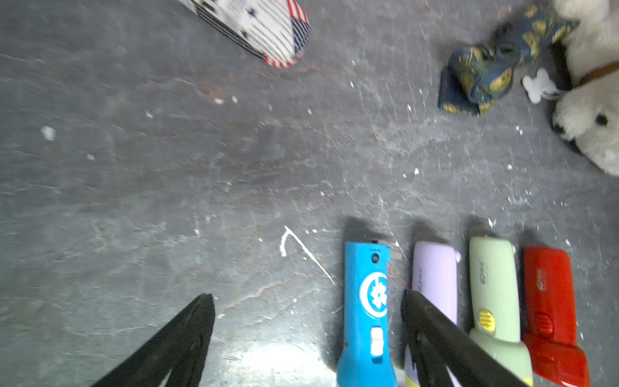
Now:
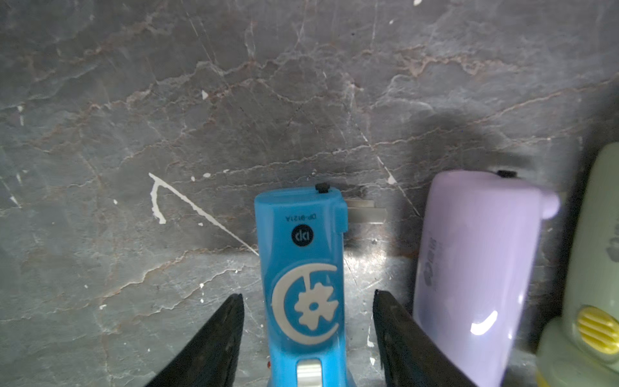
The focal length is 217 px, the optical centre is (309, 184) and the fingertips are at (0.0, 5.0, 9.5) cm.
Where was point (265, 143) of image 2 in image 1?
[345, 219]
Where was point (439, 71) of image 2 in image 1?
[413, 200]
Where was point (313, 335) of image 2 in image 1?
[378, 311]
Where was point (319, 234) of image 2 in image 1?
[381, 259]
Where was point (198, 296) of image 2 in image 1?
[291, 309]
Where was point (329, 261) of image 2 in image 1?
[385, 271]
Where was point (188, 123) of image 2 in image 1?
[312, 204]
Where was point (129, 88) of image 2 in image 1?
[289, 184]
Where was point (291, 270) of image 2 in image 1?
[370, 274]
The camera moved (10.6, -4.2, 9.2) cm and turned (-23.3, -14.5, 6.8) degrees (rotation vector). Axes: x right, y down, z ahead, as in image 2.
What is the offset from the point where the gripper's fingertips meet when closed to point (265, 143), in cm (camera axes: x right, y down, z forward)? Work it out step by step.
Match in image 1: (345, 219)
Lens distortion: small
Without the rotation = (345, 219) rotated by (23.3, 14.5, -6.8) degrees = (406, 120)
Disparity in x = 406 − 265 = 141 px
Pixels from centre = 406 − 309 = 97 px
Depth = (focal length × move right − pixels from centre × move ahead) ÷ disparity = (217 × 10.6 − 97 × 9.2) ÷ 141 = (2300.2 − 892.4) ÷ 141 = 1407.8 ÷ 141 = 10.0 cm
Right of the camera = (x − centre x) × depth ÷ focal length = (265 − 309) × 10.0 ÷ 217 = -2.0 cm
Down from the camera = (y − centre y) × depth ÷ focal length = (143 − 184) × 10.0 ÷ 217 = -1.9 cm
Offset = (right, down, depth) − fingertips = (-2.0, -1.9, 10.0) − (0.0, 5.0, 9.5) = (-2.0, -6.9, 0.5) cm
If I closed now, would that point be between the fingertips? no
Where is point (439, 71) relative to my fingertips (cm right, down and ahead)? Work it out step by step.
Match in image 1: (413, 200)
Lens distortion: small
Without the rotation = (413, 200) rotated by (23.3, 14.5, -6.8) degrees = (500, 83)
Disparity in x = 500 − 439 = 61 px
Pixels from centre = 500 − 309 = 191 px
Depth = (focal length × move right − pixels from centre × move ahead) ÷ disparity = (217 × 10.6 − 191 × 9.2) ÷ 61 = (2300.2 − 1757.2) ÷ 61 = 543 ÷ 61 = 8.9 cm
Right of the camera ≈ 5.3 cm
Down from the camera ≈ -4.3 cm
Offset = (right, down, depth) − fingertips = (5.3, -4.3, 8.9) − (0.0, 5.0, 9.5) = (5.3, -9.3, -0.6) cm
If I closed now, would that point be between the fingertips? no
